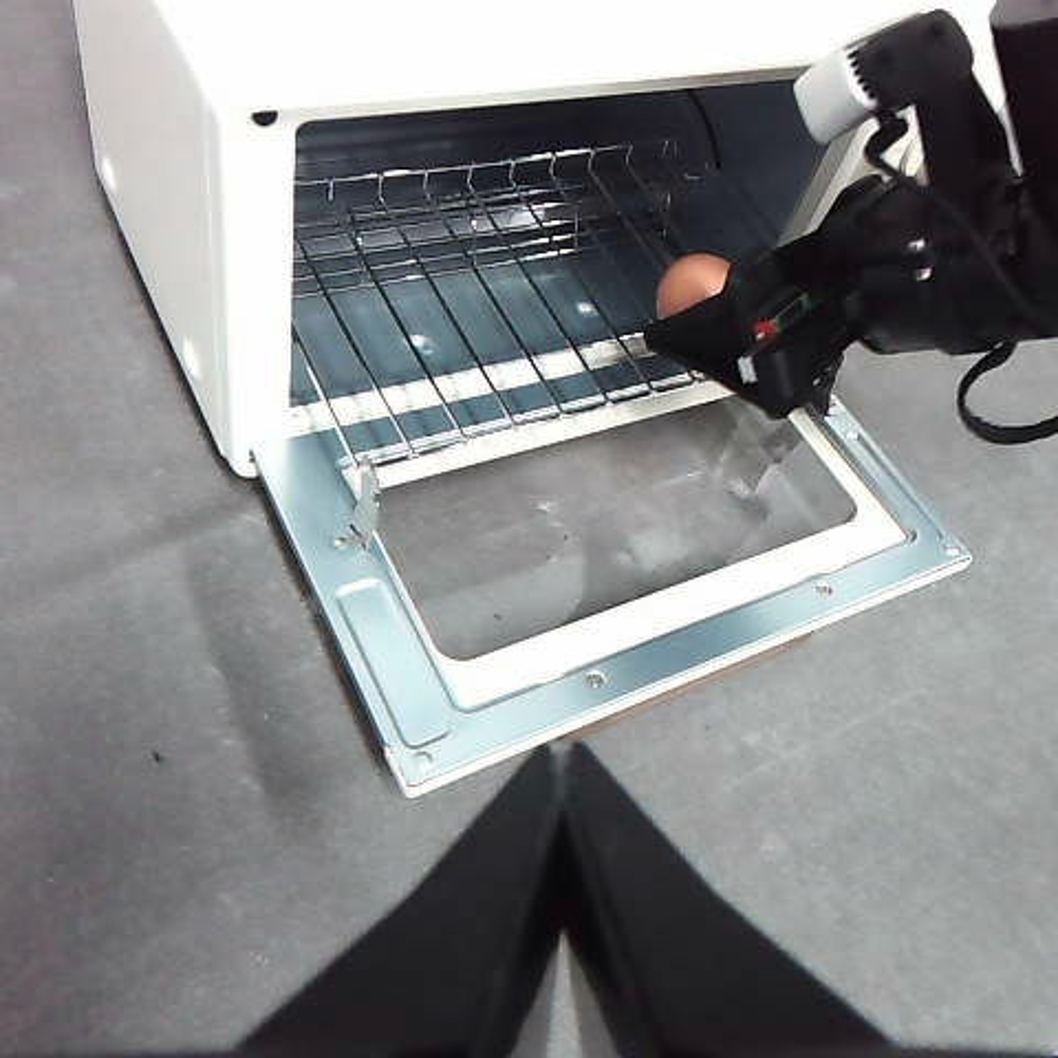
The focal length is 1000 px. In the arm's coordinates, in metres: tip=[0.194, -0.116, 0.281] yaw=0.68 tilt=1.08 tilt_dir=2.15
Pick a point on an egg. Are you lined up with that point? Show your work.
Egg: at (695, 276)
Where the gripper would land if lowered vertically: below the picture
Offset right in the picture ~ 0.093 m
Offset up in the picture ~ 0.346 m
Picture right, in the arm's axes = (cos(yaw), sin(yaw)) = (cos(0.68), sin(0.68)) = (0.778, 0.629)
Picture up, in the arm's axes = (-sin(yaw), cos(yaw)) = (-0.629, 0.778)
Move = offset right * picture right + offset up * picture up = 0.093 * (0.778, 0.629) + 0.346 * (-0.629, 0.778) = (-0.145, 0.328) m
New position = tip + move = (0.194, -0.116) + (-0.145, 0.328) = (0.049, 0.212) m
Length of the move = sqrt((-0.145)**2 + 0.328**2) = 0.359 m
Lined up (within 0.02 m)? 0.359 >= 0.02, so no
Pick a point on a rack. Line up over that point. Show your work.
Rack: at (474, 298)
Where the gripper would land if lowered vertically: below the picture
Offset right in the picture ~ -0.007 m
Offset up in the picture ~ 0.378 m
Picture right, in the arm's axes = (cos(yaw), sin(yaw)) = (cos(0.68), sin(0.68)) = (0.778, 0.629)
Picture up, in the arm's axes = (-sin(yaw), cos(yaw)) = (-0.629, 0.778)
Move = offset right * picture right + offset up * picture up = -0.007 * (0.778, 0.629) + 0.378 * (-0.629, 0.778) = (-0.243, 0.290) m
New position = tip + move = (0.194, -0.116) + (-0.243, 0.290) = (-0.049, 0.174) m
Length of the move = sqrt((-0.243)**2 + 0.290**2) = 0.378 m
Lined up to begin with (within 0.02 m)? 0.378 >= 0.02, so no
